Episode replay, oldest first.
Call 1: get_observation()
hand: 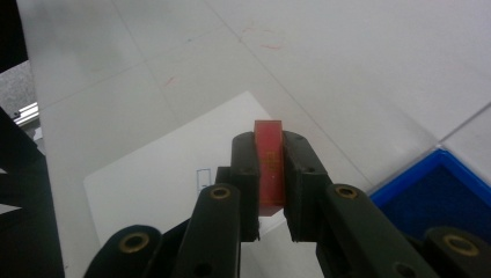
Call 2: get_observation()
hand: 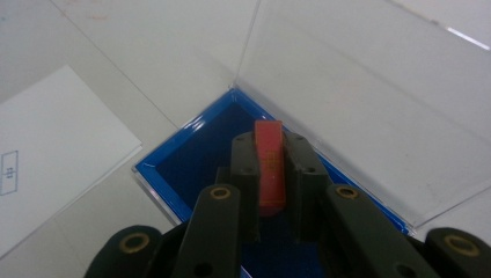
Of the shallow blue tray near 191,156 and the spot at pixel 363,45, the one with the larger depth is the spot at pixel 363,45.
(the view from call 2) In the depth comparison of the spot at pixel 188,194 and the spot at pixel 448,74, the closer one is the spot at pixel 188,194.
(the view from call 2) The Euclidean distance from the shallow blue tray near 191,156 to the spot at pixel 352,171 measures 10.2 centimetres.
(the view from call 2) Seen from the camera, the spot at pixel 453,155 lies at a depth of 16.7 centimetres.
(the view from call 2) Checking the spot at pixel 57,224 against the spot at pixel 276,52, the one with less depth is the spot at pixel 57,224.
